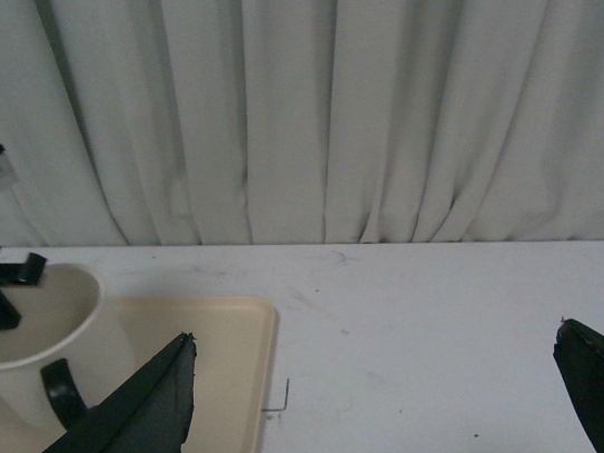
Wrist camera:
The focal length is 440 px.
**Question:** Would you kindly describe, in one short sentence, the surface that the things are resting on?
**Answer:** They are on a flat white surface with a few small marks and scuffs.

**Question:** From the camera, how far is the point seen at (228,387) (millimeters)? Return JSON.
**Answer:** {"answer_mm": 410}

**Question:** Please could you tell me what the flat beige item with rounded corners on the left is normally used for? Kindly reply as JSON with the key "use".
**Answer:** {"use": "holding or carrying items"}

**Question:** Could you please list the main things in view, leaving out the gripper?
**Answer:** White cup, beige tray, white table, pale curtain

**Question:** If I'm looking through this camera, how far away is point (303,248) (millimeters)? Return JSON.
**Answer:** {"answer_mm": 614}

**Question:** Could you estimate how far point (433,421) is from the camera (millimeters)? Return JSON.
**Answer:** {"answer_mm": 373}

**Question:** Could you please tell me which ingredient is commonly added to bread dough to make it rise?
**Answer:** Yeast

